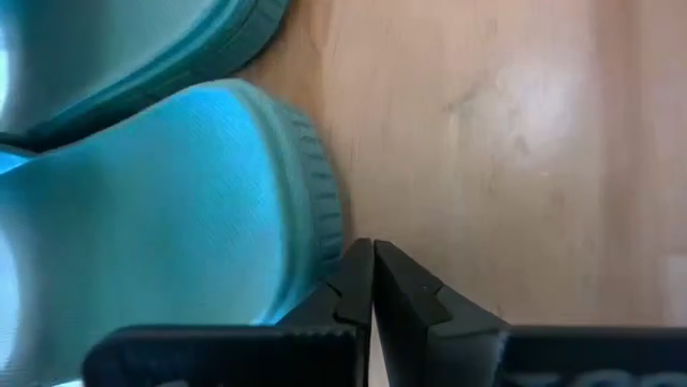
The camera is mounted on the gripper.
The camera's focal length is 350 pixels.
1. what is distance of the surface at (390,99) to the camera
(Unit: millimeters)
110 millimeters
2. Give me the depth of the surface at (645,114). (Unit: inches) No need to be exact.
3 inches
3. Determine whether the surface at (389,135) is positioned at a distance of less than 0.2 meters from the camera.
yes
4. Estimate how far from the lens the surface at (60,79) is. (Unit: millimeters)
153 millimeters
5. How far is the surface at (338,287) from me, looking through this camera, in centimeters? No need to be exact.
7 centimeters
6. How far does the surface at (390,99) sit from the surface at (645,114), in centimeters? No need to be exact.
7 centimeters
